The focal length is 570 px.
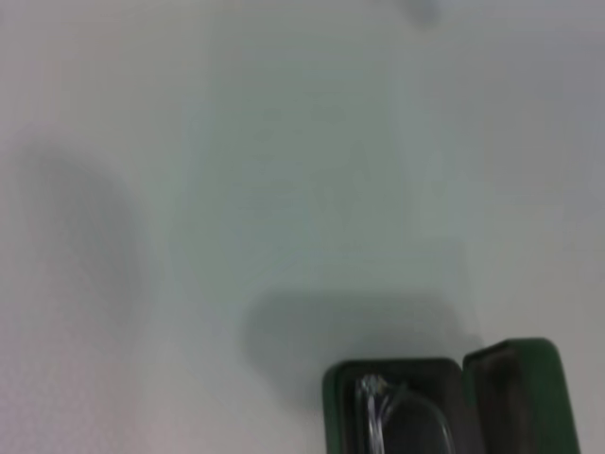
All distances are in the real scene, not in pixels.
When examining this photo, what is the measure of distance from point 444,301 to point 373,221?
0.185 ft

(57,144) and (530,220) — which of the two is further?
(530,220)

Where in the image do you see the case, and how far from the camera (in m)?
[343, 396], 0.240 m

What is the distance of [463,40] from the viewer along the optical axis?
0.370 m

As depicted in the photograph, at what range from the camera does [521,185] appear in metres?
0.349

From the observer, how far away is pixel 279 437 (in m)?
0.254

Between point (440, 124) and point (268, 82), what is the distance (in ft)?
0.349

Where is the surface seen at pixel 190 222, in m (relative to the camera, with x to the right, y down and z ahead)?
(-0.056, -0.003, 0.270)

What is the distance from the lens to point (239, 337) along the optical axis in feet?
0.858

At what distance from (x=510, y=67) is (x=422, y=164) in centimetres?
10.8

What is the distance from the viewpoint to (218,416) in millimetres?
248

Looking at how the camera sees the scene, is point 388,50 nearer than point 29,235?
No

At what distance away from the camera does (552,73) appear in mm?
391

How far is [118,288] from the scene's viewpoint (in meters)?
0.250

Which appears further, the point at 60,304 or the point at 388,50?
the point at 388,50

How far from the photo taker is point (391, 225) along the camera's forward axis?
30.9cm

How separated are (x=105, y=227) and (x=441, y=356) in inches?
6.90

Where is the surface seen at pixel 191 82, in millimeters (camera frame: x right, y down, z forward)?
(-60, -74, 292)

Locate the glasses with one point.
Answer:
(378, 408)
